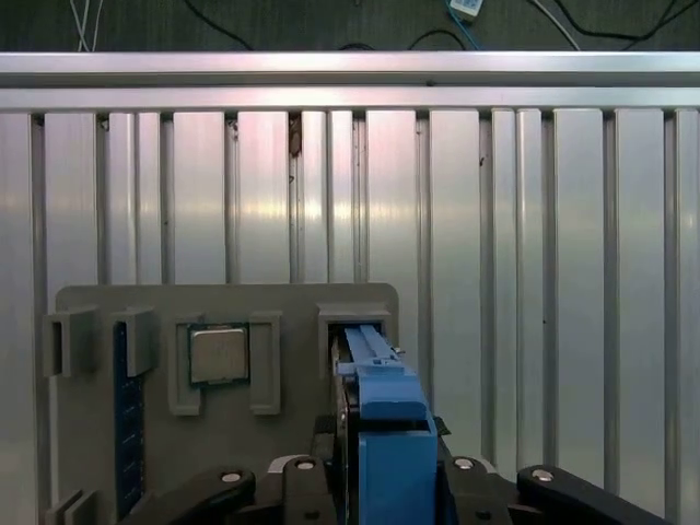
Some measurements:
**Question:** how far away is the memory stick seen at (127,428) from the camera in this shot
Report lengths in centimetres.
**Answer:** I'd estimate 25 centimetres.

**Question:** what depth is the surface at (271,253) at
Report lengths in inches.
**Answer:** Looks like 11 inches.

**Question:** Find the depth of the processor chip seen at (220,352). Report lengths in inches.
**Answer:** I'd say 10 inches.

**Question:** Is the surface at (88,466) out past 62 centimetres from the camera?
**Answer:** no

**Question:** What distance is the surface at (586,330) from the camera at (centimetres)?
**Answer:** I'd say 28 centimetres.

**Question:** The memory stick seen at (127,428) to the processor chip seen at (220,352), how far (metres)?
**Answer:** approx 0.07 metres

